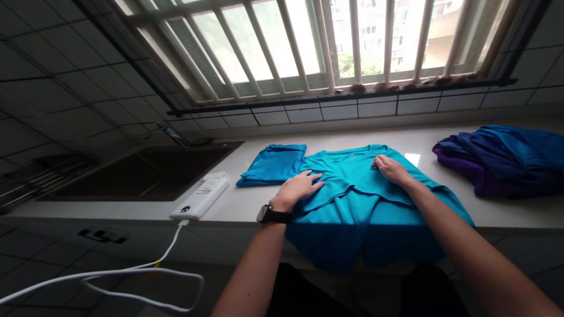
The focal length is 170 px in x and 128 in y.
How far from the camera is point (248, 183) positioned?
1.758 ft

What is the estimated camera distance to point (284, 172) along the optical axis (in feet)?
1.76

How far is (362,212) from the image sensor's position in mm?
331

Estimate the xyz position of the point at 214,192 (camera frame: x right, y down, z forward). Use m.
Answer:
(-0.168, 0.120, 0.538)

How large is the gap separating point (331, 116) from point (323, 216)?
0.53 m

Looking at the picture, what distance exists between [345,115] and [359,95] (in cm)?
11.5

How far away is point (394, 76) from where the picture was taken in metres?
0.51

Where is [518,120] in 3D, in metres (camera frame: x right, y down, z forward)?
(0.920, -0.197, 0.444)

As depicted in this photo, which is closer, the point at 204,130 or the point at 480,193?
the point at 480,193

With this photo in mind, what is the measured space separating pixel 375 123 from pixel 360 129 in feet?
0.28

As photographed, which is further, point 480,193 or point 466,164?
point 466,164

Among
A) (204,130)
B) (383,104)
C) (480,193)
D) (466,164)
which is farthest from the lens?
(204,130)

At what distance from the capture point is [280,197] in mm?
362

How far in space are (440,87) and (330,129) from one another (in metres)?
0.47

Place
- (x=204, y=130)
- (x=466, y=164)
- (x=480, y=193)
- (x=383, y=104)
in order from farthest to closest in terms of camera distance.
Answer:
1. (x=204, y=130)
2. (x=383, y=104)
3. (x=466, y=164)
4. (x=480, y=193)

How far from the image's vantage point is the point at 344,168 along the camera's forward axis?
1.575ft

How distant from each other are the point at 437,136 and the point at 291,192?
750mm

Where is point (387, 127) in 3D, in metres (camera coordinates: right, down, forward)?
(0.476, -0.189, 0.693)

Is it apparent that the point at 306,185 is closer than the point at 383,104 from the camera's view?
Yes

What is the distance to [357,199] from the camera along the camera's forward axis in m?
0.36

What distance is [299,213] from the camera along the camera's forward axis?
0.39 metres

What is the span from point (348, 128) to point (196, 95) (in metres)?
0.67

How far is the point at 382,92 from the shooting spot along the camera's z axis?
0.54 metres
